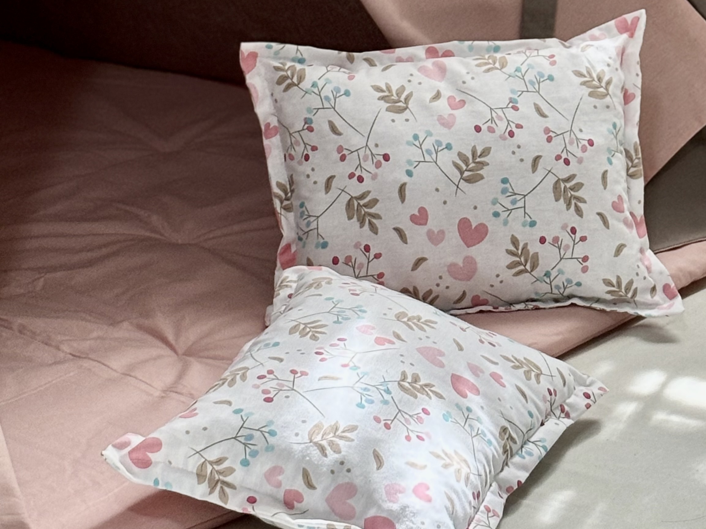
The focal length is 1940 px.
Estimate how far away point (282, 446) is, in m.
1.533
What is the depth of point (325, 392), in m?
1.569
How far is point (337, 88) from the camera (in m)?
1.851
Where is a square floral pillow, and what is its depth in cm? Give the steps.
Position in the image: (367, 430)
Edge pixels: (115, 441), (593, 404)
Apparent size = √((593 - 115)² + (441 - 404)²) = 479 px
Real size ≈ 38.6 cm
Distance = focal length · real size / apparent size = 1940 · 38.6 / 479 = 156.3 cm
